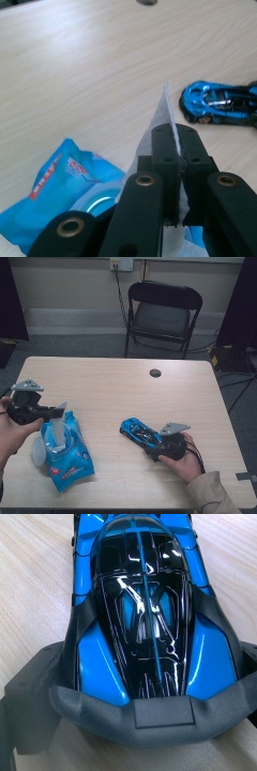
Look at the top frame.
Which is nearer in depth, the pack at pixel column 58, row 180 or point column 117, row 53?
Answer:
The pack at pixel column 58, row 180 is closest.
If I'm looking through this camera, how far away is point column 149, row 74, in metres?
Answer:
The camera is 0.384 m from point column 149, row 74.
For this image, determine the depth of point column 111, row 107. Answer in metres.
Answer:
Maybe 0.345 m.
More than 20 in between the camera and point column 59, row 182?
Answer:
nope
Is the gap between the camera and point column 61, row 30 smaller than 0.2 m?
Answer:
nope
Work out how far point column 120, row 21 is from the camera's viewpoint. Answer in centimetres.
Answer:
That's 44.4 cm.
